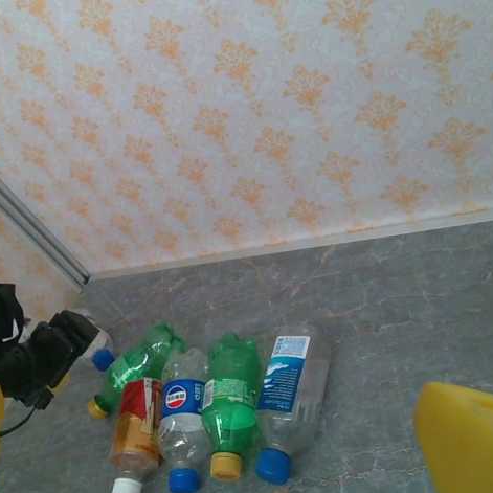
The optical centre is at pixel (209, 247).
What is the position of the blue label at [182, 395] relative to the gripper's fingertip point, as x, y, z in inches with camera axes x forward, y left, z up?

14.7, 1.2, -5.2

